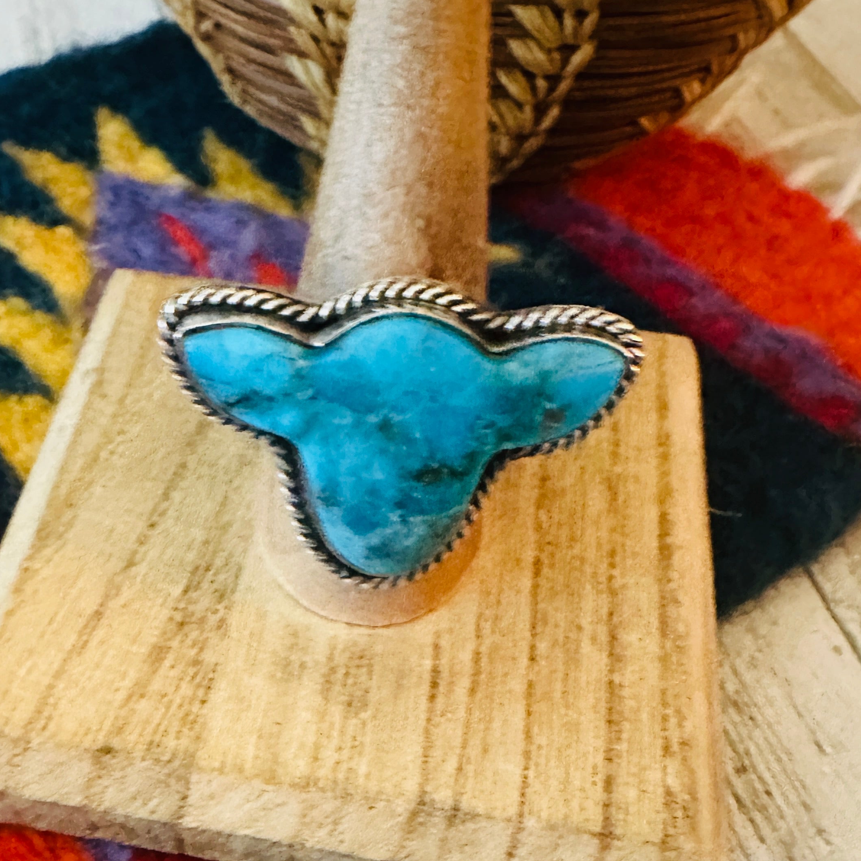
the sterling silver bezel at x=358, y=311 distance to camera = 14.2 cm
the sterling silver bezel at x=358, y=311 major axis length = 3.9 cm
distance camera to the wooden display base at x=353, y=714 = 16.2 cm
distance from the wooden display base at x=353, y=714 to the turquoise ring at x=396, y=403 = 3.2 cm
